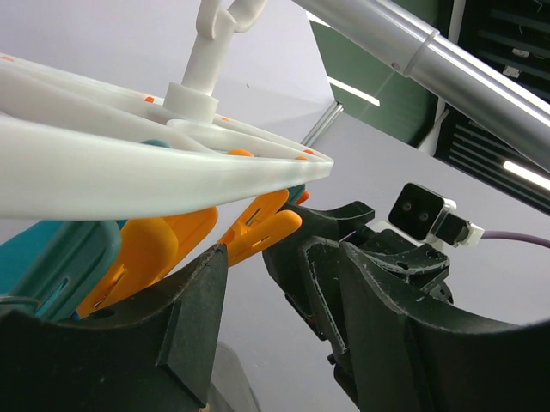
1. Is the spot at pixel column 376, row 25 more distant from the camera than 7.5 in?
No.
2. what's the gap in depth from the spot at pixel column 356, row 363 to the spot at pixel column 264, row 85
Approximately 29.0 in.
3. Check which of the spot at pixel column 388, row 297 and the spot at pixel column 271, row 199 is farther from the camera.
I think the spot at pixel column 271, row 199.
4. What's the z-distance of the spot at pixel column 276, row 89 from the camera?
35.1 in from the camera.
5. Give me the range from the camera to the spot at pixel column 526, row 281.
Depth: 31.6 in.
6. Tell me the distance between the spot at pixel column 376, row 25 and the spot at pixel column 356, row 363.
~5.0 in
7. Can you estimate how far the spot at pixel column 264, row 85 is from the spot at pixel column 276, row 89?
Around 2.1 in, point to point.
